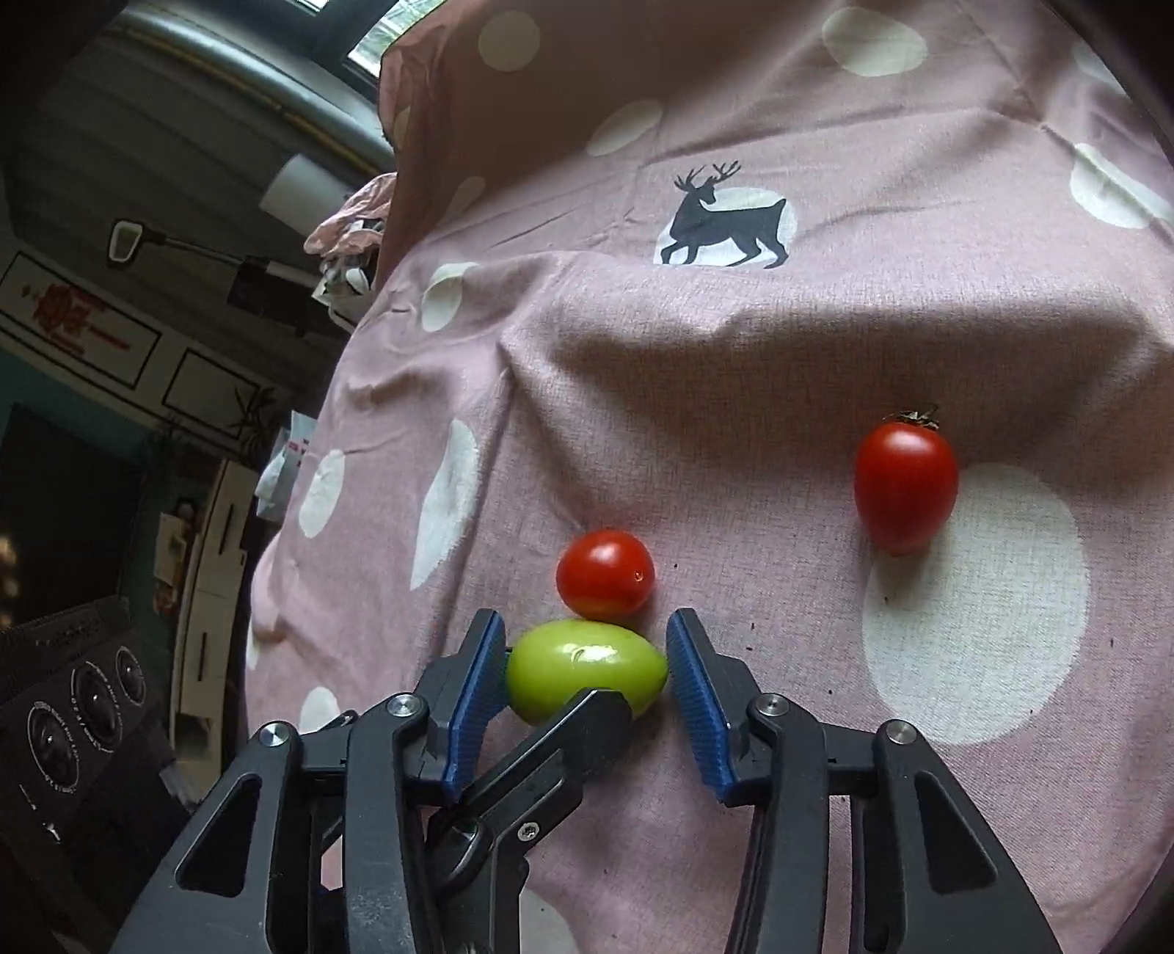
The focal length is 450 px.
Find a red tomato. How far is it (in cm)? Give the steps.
Location: (605, 574)
Endpoints: (556, 575), (654, 575)
Size in the image = 654 − 556 = 98 px
True size ≈ 2.8 cm
Depth = focal length × true size ÷ size in the image = 450 × 2.8 ÷ 98 = 12.9 cm
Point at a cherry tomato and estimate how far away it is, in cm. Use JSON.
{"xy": [907, 472], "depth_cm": 8.1}
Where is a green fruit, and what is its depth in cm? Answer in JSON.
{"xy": [564, 657], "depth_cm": 10.9}
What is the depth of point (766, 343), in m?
0.105
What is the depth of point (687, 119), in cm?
20.3
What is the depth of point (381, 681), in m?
0.191
